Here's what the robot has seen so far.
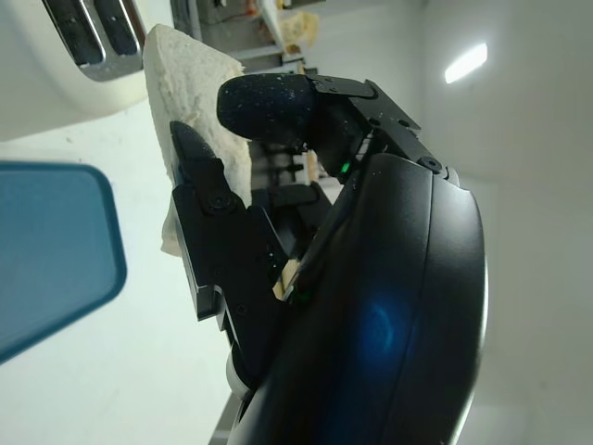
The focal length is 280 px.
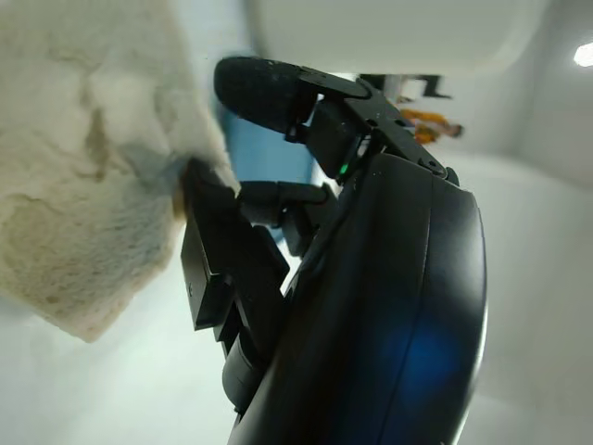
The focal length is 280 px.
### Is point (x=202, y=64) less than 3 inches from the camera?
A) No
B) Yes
A

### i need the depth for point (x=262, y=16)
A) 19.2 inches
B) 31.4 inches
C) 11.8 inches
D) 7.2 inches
D

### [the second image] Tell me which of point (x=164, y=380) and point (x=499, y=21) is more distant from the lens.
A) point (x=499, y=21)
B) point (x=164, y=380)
B

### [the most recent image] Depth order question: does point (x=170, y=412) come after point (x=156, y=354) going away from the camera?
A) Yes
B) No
A

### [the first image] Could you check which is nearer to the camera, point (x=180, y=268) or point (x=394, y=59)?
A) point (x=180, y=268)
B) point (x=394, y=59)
A

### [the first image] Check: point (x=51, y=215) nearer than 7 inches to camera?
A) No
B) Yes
A

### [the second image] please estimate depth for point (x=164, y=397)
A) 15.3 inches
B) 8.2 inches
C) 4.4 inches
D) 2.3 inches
B

